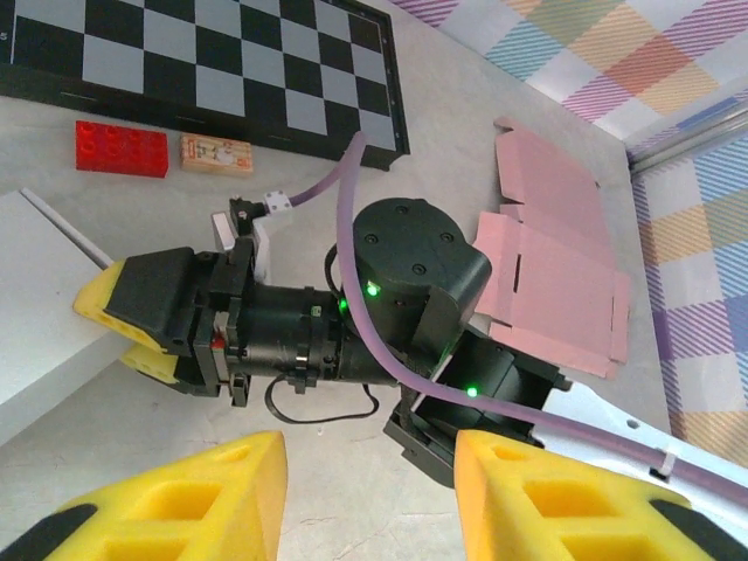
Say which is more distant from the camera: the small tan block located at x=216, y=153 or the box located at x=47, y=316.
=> the small tan block
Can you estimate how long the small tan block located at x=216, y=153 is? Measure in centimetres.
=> 6.0 centimetres
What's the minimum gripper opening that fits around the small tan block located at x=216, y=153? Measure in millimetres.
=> 32 millimetres
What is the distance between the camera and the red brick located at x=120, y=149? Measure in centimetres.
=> 34.8 centimetres
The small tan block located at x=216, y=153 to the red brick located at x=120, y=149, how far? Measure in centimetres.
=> 7.6 centimetres
